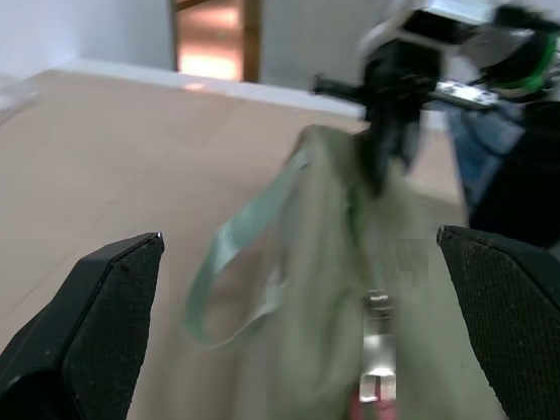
What distance is there between point column 525, row 364 and point column 526, row 85 (millimetres)? Format: JSON
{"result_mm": 345}
Distance of point column 526, row 85 from the lens (millimetres)? Format: JSON
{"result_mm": 343}
Figure out the depth difference between point column 374, row 114 and the closer point column 520, row 394
[millimetres] Format: JSON
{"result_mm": 218}
Tell me how far into the scene point column 500, row 281 sits, measured from the camera. [millimetres] Format: JSON
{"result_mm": 79}
